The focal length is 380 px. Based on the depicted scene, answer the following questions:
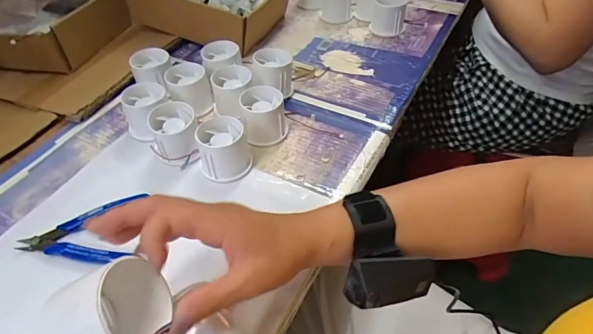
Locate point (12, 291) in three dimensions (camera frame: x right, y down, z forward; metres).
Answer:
(-0.254, 0.111, 0.344)

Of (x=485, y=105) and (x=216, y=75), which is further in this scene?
(x=485, y=105)

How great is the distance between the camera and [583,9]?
0.52m

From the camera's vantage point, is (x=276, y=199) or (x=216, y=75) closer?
(x=276, y=199)

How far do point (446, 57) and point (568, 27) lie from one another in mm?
270

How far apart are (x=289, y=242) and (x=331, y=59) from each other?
0.39 meters

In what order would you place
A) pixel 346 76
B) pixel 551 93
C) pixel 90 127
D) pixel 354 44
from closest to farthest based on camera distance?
pixel 90 127 < pixel 346 76 < pixel 354 44 < pixel 551 93

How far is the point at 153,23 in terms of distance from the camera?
2.013 ft

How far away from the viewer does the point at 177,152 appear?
1.394 ft

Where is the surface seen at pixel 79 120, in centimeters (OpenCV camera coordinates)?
(-28.0, -6.0, 49.5)

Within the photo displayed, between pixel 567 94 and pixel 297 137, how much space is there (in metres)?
0.53

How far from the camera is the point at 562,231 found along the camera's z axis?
1.009 ft

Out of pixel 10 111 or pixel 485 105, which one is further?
pixel 485 105

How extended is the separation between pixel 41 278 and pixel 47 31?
34.8 cm

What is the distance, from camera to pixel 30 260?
1.191 ft

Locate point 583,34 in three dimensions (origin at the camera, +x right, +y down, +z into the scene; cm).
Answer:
(40.6, -18.7, 54.3)

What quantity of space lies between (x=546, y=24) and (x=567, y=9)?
0.03 metres

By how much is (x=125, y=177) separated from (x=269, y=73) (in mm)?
214

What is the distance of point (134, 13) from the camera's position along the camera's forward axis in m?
0.62

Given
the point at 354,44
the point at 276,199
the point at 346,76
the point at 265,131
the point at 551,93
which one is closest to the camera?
the point at 276,199

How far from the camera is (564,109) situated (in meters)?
0.69

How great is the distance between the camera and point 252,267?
0.843 ft

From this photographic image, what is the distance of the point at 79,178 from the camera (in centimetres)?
43.4
